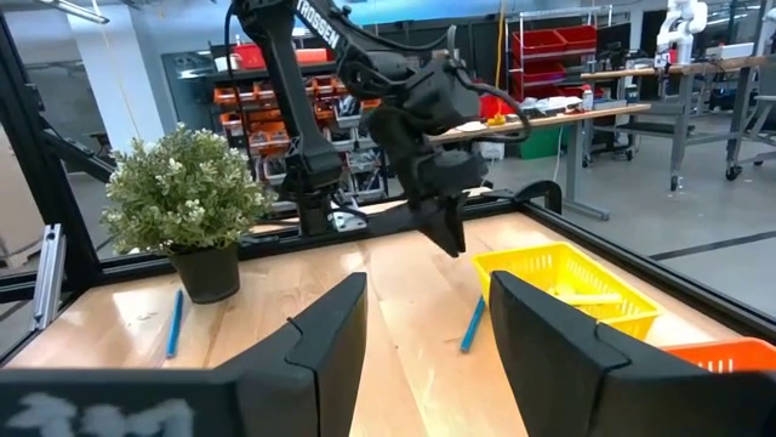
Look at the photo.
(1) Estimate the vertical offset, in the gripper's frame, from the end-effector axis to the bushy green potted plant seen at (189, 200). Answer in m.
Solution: down 0.078
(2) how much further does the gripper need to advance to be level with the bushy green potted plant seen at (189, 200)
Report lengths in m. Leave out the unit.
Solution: 0.321
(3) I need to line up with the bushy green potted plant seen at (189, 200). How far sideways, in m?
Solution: left 0.238
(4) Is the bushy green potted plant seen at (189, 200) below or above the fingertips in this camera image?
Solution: above
